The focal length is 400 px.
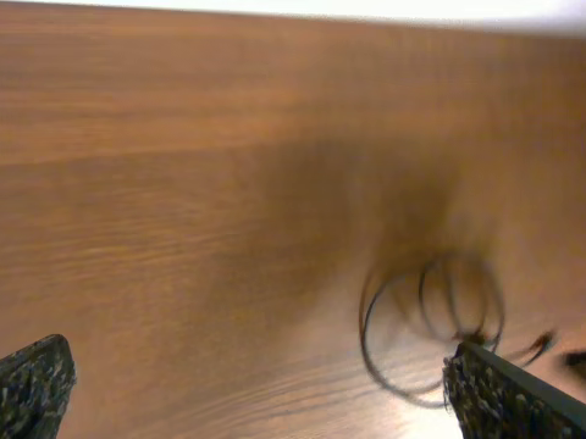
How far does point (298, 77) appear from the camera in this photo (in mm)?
436

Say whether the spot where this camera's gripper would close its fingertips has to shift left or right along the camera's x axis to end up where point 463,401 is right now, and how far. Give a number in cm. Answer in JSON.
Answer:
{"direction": "right", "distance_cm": 4.7}

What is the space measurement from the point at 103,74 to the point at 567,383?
2.098ft

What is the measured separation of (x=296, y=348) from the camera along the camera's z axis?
38.7 centimetres

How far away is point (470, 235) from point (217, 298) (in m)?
0.314

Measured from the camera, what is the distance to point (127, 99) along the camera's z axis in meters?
0.363

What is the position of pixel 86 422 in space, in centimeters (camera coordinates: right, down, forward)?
(-16.9, 16.6, 31.1)

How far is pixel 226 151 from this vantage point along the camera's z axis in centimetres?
39.2

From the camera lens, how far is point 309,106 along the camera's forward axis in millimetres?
435

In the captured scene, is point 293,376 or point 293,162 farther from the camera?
point 293,162

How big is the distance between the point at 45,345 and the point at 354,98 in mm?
431

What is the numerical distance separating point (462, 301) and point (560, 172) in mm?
258

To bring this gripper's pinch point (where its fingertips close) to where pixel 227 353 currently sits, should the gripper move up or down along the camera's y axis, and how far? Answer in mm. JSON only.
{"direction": "down", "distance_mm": 89}

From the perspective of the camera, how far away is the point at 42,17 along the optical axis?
1.134ft

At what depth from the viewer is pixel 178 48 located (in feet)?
1.279

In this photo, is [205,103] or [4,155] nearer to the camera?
[4,155]

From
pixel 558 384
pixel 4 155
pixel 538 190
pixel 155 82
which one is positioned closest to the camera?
pixel 4 155

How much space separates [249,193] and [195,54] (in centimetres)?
15.2

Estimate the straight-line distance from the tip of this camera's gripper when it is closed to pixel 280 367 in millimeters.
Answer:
303

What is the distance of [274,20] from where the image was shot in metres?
0.436

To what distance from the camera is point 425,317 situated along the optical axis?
0.448 meters

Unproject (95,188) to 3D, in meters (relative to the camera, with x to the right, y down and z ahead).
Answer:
(-0.175, -0.028, 0.341)

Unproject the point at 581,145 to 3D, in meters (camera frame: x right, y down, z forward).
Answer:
(0.417, -0.107, 0.595)

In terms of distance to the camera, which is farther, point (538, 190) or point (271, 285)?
point (538, 190)

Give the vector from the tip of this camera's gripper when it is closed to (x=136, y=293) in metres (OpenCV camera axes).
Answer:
(-0.132, 0.031, 0.246)

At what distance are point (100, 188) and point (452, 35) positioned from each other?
477 mm

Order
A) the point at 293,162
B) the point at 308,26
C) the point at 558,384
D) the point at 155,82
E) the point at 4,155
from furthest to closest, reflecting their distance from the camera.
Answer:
1. the point at 558,384
2. the point at 308,26
3. the point at 293,162
4. the point at 155,82
5. the point at 4,155
